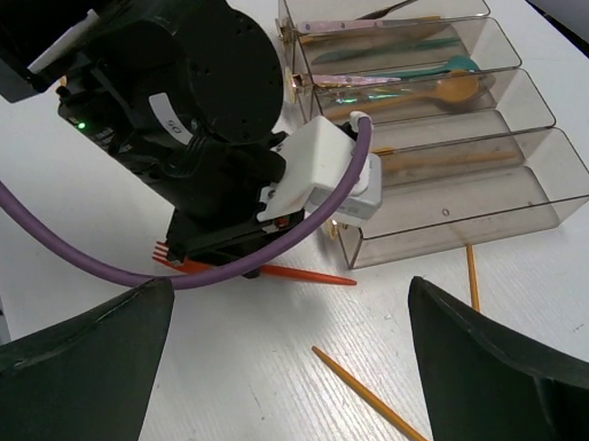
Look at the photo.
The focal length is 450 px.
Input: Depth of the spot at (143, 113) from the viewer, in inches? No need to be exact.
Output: Approximately 8 inches.
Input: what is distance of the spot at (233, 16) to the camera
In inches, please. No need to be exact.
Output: 7 inches, roughly.
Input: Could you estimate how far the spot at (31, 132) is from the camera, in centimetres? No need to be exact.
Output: Estimated at 47 centimetres.
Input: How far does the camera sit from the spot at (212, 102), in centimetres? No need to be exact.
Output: Roughly 19 centimetres from the viewpoint.
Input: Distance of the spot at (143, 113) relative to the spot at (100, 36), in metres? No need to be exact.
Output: Looks like 0.04 metres.
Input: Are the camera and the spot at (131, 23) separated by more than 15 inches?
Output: no
